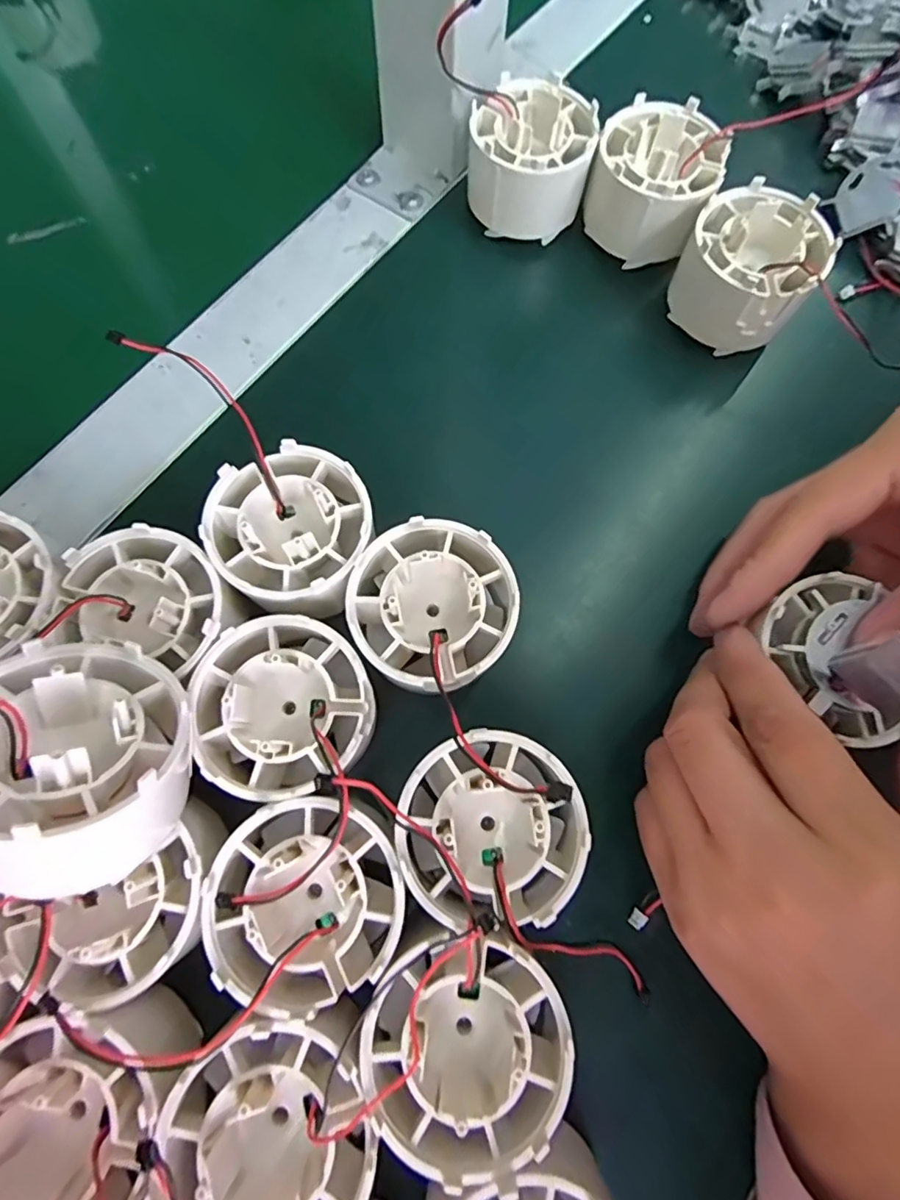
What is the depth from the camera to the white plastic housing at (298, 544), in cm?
18.9
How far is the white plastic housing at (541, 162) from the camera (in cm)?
24.5
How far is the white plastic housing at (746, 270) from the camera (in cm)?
22.5
